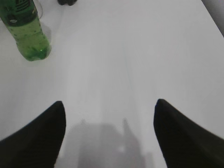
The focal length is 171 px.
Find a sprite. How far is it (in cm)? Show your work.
Position in the image: (28, 33)
Opposite edges: (11, 33), (39, 22)
Apparent span = √((39 - 11)² + (33 - 22)²) = 30 px
Physical span ≈ 5.2 cm
Distance from the camera = focal length · physical span / apparent span = 171 · 5.2 / 30 = 29.6 cm
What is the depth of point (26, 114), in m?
0.293
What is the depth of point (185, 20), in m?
0.445
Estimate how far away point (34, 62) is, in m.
0.358
